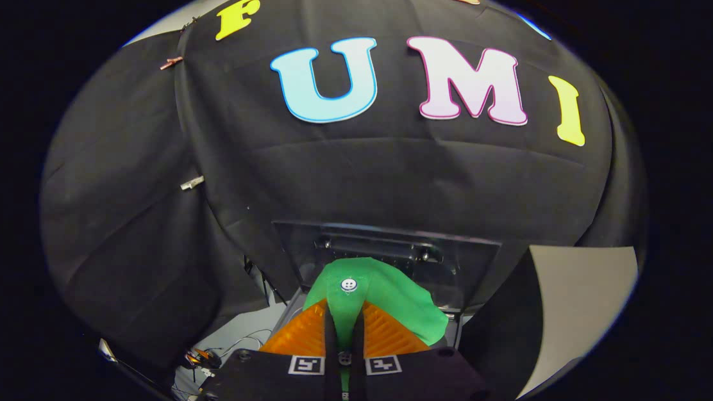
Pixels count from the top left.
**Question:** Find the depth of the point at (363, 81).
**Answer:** 56.7 cm

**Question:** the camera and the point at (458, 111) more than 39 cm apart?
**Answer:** yes

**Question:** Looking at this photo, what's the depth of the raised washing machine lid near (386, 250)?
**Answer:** 32.7 cm

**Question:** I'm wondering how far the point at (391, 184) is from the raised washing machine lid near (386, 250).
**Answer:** 45.2 cm

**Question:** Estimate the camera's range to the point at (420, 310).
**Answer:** 14.1 cm

